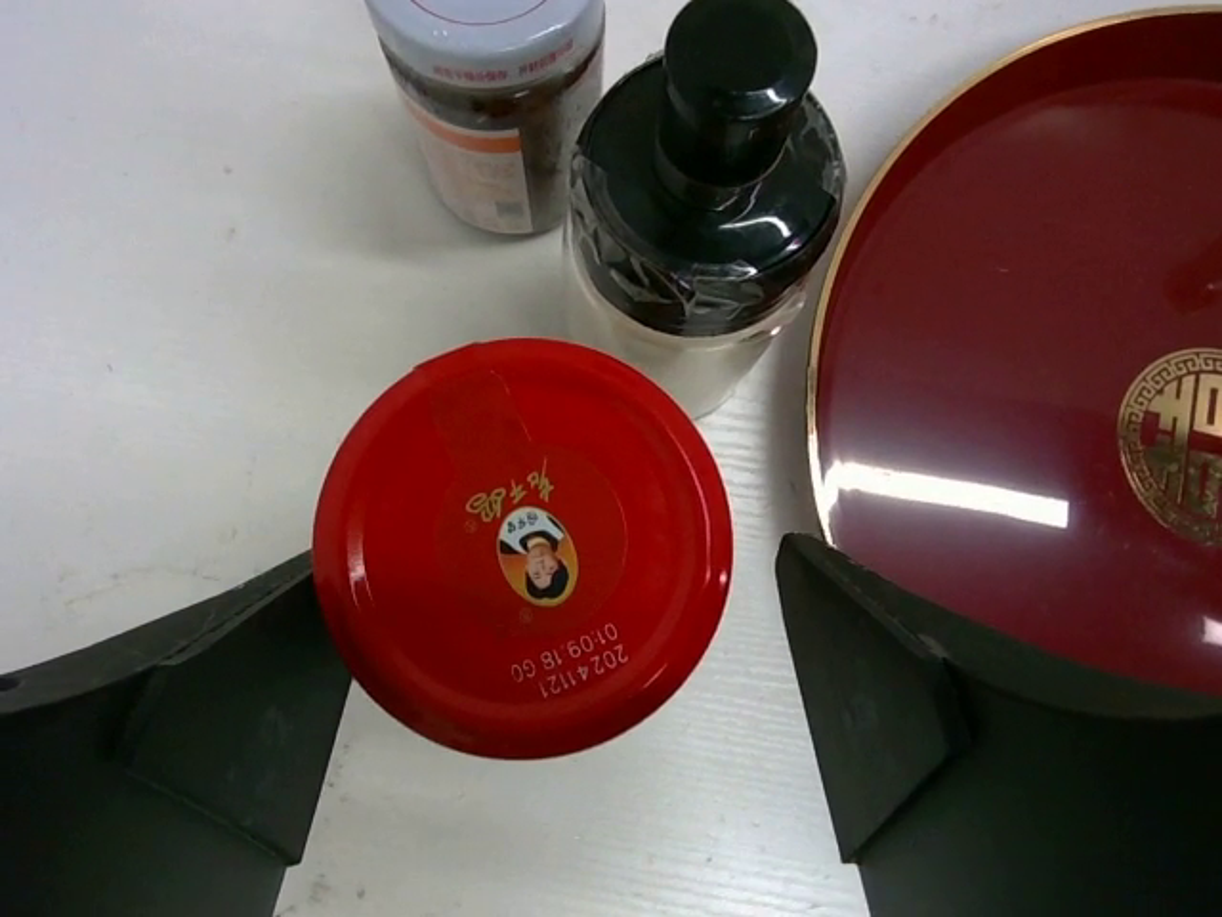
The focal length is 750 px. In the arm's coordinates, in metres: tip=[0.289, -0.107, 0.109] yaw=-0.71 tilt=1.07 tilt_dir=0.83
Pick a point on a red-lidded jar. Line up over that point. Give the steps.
Red-lidded jar: pixel (520, 545)
Where the gripper would land: (573, 552)
Offset right in the picture ≈ -0.009 m
Offset up in the picture ≈ -0.001 m
Picture right, in the arm's axes = (cos(yaw), sin(yaw)) = (cos(-0.71), sin(-0.71)) = (0.758, -0.652)
Picture up, in the arm's axes = (-sin(yaw), cos(yaw)) = (0.652, 0.758)
Move = offset right * picture right + offset up * picture up = -0.009 * (0.758, -0.652) + (-0.001) * (0.652, 0.758) = (-0.007, 0.005) m
New position = tip + move = (0.289, -0.107) + (-0.007, 0.005) = (0.282, -0.102) m
Distance to move = sqrt((-0.007)^2 + 0.005^2) = 0.009 m
Lined up already (within 0.02 m)? 0.009 < 0.02, so yes
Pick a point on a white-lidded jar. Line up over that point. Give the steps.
White-lidded jar: pixel (487, 86)
Where the gripper would land: (573, 552)
Offset right in the picture ≈ -0.020 m
Offset up in the picture ≈ 0.114 m
Picture right, in the arm's axes = (cos(yaw), sin(yaw)) = (cos(-0.71), sin(-0.71)) = (0.758, -0.652)
Picture up, in the arm's axes = (-sin(yaw), cos(yaw)) = (0.652, 0.758)
Move = offset right * picture right + offset up * picture up = -0.020 * (0.758, -0.652) + 0.114 * (0.652, 0.758) = (0.059, 0.099) m
New position = tip + move = (0.289, -0.107) + (0.059, 0.099) = (0.348, -0.008) m
Distance to move = sqrt(0.059^2 + 0.099^2) = 0.115 m
Lined up already (within 0.02 m)? 0.115 >= 0.02, so no
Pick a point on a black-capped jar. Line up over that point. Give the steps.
Black-capped jar: pixel (707, 182)
Where the gripper would land: (573, 552)
Offset right in the picture ≈ 0.025 m
Offset up in the picture ≈ 0.066 m
Picture right, in the arm's axes = (cos(yaw), sin(yaw)) = (cos(-0.71), sin(-0.71)) = (0.758, -0.652)
Picture up, in the arm's axes = (-sin(yaw), cos(yaw)) = (0.652, 0.758)
Move = offset right * picture right + offset up * picture up = 0.025 * (0.758, -0.652) + 0.066 * (0.652, 0.758) = (0.062, 0.034) m
New position = tip + move = (0.289, -0.107) + (0.062, 0.034) = (0.351, -0.073) m
Distance to move = sqrt(0.062^2 + 0.034^2) = 0.071 m
Lined up already (within 0.02 m)? 0.071 >= 0.02, so no
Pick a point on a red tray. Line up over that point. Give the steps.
Red tray: pixel (993, 287)
Where the gripper would land: (573, 552)
Offset right in the picture ≈ 0.152 m
Offset up in the picture ≈ 0.101 m
Picture right, in the arm's axes = (cos(yaw), sin(yaw)) = (cos(-0.71), sin(-0.71)) = (0.758, -0.652)
Picture up, in the arm's axes = (-sin(yaw), cos(yaw)) = (0.652, 0.758)
Move = offset right * picture right + offset up * picture up = 0.152 * (0.758, -0.652) + 0.101 * (0.652, 0.758) = (0.181, -0.023) m
New position = tip + move = (0.289, -0.107) + (0.181, -0.023) = (0.470, -0.130) m
Distance to move = sqrt(0.181^2 + (-0.023)^2) = 0.182 m
Lined up already (within 0.02 m)? 0.182 >= 0.02, so no
